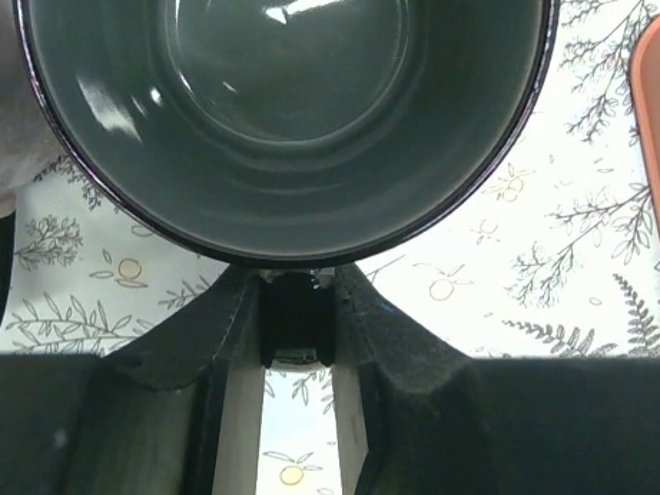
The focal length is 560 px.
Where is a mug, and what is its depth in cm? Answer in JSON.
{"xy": [288, 42], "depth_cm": 13.5}
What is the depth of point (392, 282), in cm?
19.5
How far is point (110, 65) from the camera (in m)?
0.110
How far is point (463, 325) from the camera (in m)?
0.199
